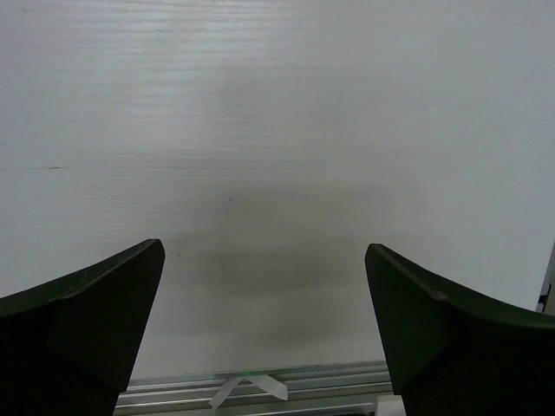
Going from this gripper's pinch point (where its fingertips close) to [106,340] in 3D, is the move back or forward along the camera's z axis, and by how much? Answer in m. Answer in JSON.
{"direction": "back", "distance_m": 0.048}

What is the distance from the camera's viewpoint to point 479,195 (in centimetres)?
23.6

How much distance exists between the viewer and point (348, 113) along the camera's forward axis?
20.7 cm

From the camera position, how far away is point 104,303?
0.100 meters

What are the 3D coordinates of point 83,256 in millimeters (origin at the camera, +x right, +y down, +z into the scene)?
(-123, 27, 213)

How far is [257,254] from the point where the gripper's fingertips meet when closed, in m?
0.079

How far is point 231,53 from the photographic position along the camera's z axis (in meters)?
0.189

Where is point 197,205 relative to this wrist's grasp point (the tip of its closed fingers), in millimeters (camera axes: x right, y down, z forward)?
(-44, -21, 63)

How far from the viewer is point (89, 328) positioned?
0.303ft

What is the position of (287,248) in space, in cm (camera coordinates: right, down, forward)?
(0.7, 2.4, 22.9)

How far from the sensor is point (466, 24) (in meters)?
0.201

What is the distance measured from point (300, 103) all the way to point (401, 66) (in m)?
0.066

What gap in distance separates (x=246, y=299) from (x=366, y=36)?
0.601ft

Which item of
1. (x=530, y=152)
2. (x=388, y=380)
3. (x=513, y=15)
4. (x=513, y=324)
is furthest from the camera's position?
(x=388, y=380)

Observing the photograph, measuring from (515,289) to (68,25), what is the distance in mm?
349

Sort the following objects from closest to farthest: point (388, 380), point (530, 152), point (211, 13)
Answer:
point (211, 13) < point (530, 152) < point (388, 380)

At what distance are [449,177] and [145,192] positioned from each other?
199 mm

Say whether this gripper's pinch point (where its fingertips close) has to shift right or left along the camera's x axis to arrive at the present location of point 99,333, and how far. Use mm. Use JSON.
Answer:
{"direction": "left", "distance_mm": 45}

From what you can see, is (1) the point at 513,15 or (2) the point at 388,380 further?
(2) the point at 388,380

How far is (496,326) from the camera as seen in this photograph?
0.063m

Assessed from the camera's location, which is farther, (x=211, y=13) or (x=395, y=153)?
(x=395, y=153)

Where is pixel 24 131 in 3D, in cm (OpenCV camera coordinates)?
(-14.1, -4.6, 18.7)

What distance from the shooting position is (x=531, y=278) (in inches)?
10.41

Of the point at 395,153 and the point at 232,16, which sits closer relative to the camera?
the point at 232,16

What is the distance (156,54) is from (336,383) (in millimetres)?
275

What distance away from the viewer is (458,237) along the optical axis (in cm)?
24.4

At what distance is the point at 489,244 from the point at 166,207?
0.758 ft
